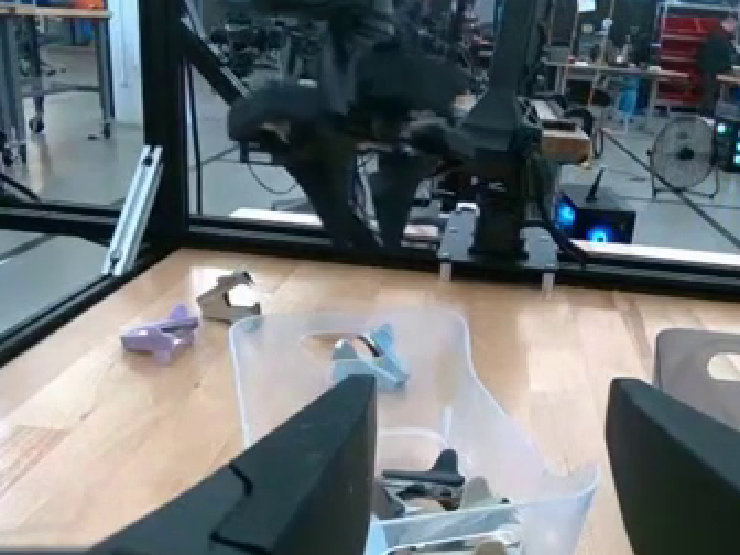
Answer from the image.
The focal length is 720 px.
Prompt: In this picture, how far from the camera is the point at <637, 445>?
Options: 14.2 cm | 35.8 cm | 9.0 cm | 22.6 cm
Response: 9.0 cm

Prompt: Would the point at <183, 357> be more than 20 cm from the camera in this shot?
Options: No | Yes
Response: Yes

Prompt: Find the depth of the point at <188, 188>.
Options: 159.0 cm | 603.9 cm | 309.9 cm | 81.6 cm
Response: 81.6 cm

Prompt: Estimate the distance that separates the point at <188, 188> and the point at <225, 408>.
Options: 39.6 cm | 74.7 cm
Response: 39.6 cm

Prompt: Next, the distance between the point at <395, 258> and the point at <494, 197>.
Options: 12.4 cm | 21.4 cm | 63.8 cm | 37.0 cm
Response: 12.4 cm

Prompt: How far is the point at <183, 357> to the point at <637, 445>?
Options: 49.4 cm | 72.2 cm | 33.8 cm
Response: 49.4 cm

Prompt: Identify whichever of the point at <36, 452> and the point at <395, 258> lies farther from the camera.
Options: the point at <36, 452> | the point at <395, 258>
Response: the point at <395, 258>

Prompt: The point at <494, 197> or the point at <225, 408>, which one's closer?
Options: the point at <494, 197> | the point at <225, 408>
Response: the point at <225, 408>

